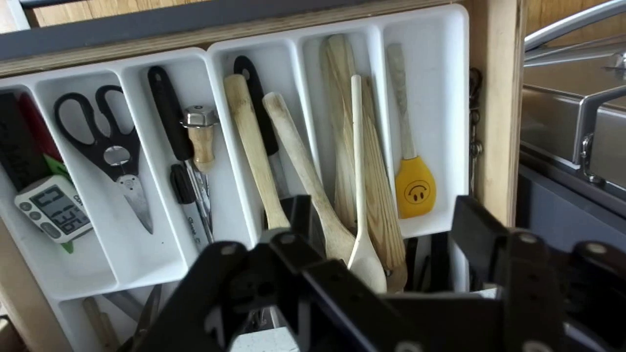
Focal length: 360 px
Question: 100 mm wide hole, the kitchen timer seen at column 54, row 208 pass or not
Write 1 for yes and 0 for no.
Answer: 1

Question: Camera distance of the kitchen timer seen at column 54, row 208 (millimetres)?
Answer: approx. 447 mm

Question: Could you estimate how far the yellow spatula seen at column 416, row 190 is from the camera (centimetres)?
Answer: approx. 49.0 cm

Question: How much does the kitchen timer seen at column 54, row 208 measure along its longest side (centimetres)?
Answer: approx. 8.7 cm

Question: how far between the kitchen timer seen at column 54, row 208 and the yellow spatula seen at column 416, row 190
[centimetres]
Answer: approx. 46.6 cm

